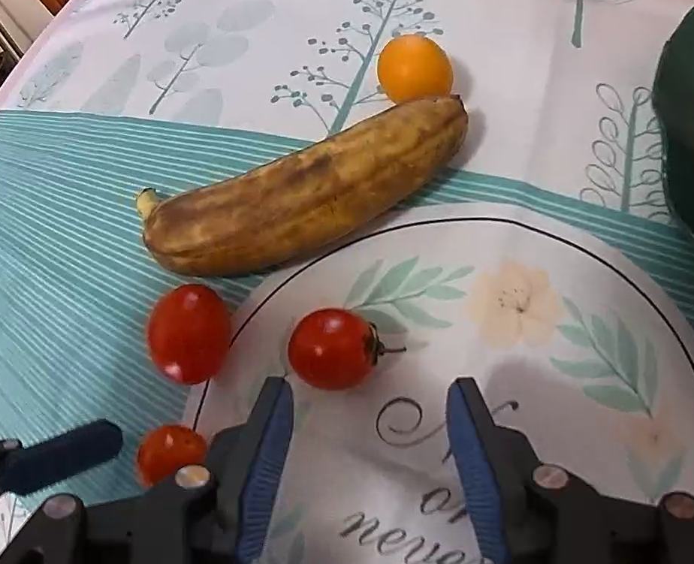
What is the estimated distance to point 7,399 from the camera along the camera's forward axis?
0.21 metres

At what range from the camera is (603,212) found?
151 millimetres

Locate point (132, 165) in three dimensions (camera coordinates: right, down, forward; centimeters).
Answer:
(-12.2, -6.5, 23.4)

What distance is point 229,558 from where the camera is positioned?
64 millimetres

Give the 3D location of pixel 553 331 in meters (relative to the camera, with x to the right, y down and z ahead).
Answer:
(0.069, 0.017, 0.143)

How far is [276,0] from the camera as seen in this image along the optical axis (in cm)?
25.5

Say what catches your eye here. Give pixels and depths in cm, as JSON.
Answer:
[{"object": "white plate", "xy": [556, 429], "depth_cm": 13.2}, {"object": "browned banana", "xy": [308, 188], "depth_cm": 15.3}, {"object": "small orange", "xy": [414, 69], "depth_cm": 16.8}]

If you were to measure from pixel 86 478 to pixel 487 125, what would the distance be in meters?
0.24

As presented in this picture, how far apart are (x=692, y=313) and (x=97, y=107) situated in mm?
357

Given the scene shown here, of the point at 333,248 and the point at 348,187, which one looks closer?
the point at 348,187

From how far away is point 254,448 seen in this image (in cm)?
8.9

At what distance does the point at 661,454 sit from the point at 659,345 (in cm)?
3.8

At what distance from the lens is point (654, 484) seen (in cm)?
11.5

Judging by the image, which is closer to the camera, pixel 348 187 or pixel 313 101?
pixel 348 187

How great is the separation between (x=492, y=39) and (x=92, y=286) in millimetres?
237

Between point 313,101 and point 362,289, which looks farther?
point 313,101

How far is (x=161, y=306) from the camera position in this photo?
16.2 cm

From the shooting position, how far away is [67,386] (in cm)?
19.4
